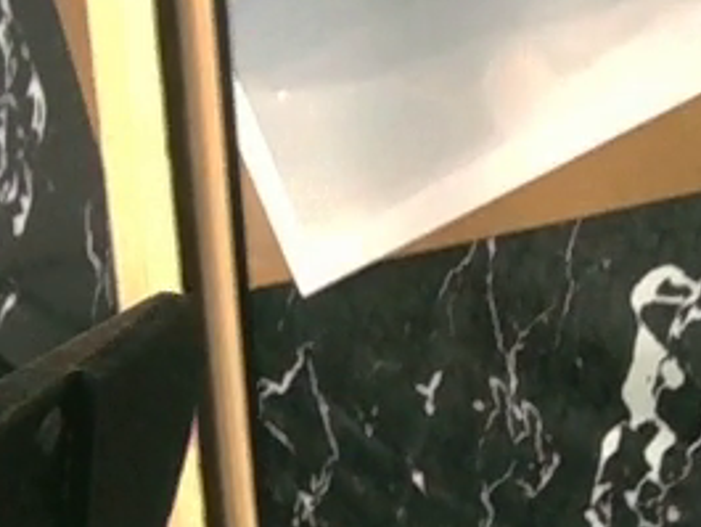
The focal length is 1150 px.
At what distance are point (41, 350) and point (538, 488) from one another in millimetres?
272

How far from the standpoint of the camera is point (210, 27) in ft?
0.740

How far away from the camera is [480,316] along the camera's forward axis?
36.2 cm

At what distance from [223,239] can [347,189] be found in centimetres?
14.4

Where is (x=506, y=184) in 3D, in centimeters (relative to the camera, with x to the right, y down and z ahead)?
(4.7, -2.3, 33.4)

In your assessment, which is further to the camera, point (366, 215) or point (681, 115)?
point (366, 215)

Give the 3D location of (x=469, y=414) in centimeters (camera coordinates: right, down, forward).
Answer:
(4.0, 4.9, 37.4)

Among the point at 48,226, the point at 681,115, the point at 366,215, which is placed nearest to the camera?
the point at 681,115

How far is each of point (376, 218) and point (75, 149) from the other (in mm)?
171

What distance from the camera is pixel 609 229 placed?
1.050ft

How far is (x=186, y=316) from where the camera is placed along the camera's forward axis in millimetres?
151

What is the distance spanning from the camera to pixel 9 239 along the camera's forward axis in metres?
0.543

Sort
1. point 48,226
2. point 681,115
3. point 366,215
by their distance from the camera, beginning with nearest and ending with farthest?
point 681,115, point 366,215, point 48,226

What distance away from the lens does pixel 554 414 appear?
35.0 cm

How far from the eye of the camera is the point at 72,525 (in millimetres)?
113

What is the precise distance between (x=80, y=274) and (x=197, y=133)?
0.292 m

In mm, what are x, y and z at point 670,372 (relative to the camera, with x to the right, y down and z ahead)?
(91, 31, 318)

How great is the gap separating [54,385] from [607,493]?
260 millimetres

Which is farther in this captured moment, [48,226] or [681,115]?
[48,226]

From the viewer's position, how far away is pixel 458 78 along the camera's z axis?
33.7 centimetres

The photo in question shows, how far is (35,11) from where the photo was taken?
487 millimetres
